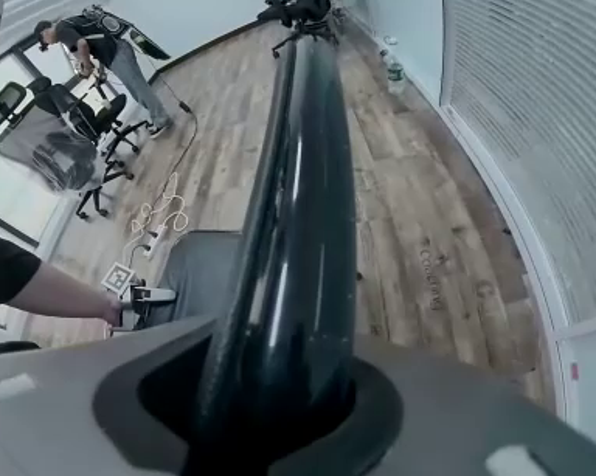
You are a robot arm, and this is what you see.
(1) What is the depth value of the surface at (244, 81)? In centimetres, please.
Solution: The surface at (244, 81) sits about 198.1 centimetres away.
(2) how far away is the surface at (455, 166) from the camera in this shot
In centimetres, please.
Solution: Around 95.4 centimetres.
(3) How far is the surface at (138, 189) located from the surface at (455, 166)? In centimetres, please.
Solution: 210.9 centimetres
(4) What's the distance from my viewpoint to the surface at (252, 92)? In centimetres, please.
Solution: Maybe 179.5 centimetres.
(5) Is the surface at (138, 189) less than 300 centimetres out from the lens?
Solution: yep
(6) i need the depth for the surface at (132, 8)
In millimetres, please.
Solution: 2296 millimetres, roughly.
